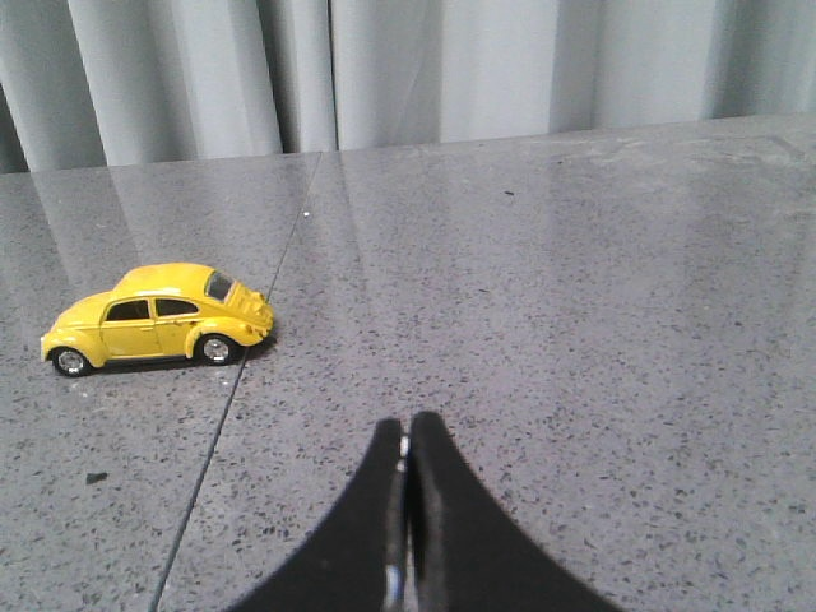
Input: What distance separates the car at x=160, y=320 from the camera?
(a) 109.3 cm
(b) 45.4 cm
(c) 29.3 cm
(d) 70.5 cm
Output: c
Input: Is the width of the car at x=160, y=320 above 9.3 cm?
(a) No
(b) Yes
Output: a
